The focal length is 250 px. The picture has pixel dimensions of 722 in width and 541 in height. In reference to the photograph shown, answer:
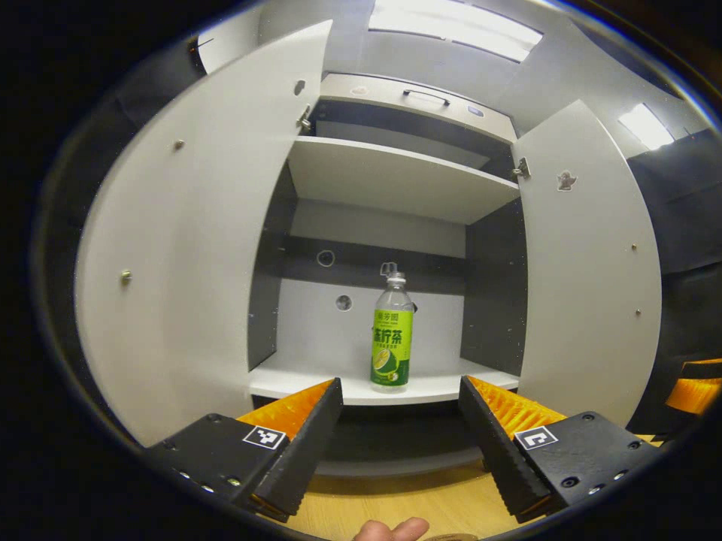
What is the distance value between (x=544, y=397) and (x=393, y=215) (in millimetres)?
579

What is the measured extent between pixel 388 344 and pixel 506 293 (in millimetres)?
294

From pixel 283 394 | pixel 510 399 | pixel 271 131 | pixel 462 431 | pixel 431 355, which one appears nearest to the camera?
pixel 510 399

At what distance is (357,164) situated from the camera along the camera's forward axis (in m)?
0.411

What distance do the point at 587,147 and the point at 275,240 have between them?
592mm

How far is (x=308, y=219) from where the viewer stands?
1.914 ft

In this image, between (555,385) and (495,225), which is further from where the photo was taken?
(495,225)

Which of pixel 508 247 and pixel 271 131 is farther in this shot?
pixel 508 247

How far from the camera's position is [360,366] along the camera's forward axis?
0.509 meters

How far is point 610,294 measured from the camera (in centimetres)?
19.1

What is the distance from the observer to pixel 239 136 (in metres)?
0.162

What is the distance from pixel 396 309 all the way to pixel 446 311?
1.090 ft

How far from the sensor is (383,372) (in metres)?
0.330

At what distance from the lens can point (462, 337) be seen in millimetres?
606

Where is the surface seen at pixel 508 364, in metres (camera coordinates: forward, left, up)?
(0.395, -0.290, -0.220)

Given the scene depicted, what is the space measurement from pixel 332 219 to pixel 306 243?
3.67 inches

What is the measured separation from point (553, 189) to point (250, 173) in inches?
18.41

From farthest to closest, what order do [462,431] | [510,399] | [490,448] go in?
[462,431] > [510,399] > [490,448]

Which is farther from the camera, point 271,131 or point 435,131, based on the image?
point 435,131

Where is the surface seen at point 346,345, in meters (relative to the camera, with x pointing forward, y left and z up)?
(0.573, 0.041, -0.206)

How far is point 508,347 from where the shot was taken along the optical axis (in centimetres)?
40.5

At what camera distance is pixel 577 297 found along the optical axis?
25.3 cm

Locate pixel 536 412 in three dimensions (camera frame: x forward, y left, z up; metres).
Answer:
(0.074, -0.079, -0.079)
